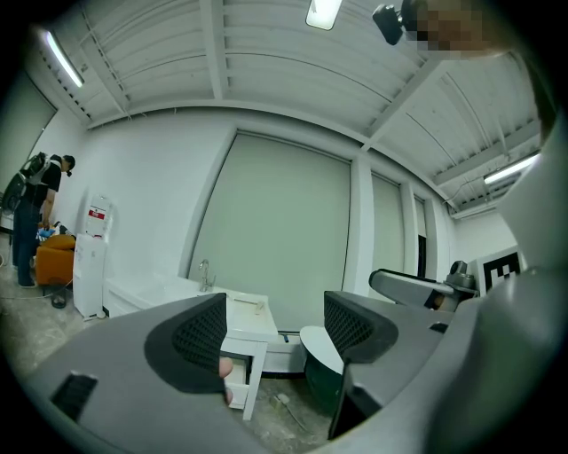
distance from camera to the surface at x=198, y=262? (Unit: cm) 107.7 centimeters.
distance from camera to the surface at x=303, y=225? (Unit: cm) 130.3 centimeters.
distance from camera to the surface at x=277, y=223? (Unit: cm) 126.5 centimeters.
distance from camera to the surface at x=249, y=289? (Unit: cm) 110.6 centimeters.
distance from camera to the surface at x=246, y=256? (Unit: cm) 115.9 centimeters.
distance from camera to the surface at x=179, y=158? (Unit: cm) 106.9 centimeters.
